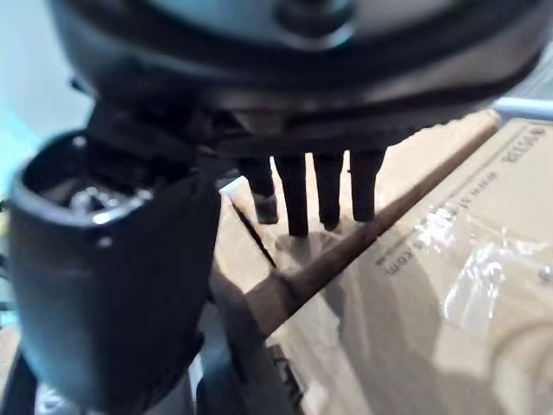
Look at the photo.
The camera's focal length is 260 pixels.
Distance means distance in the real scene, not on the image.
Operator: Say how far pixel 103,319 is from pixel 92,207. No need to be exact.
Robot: Approx. 20 millimeters
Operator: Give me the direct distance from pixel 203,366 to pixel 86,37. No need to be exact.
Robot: Approx. 77 millimeters
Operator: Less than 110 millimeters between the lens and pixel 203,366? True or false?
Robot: True
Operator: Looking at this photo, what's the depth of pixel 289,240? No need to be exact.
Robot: Approx. 158 millimeters
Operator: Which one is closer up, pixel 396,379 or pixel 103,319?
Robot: Pixel 103,319
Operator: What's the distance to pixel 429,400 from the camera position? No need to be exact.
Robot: Approx. 91 millimeters
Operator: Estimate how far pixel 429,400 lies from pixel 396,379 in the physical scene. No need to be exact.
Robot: Approx. 12 millimeters
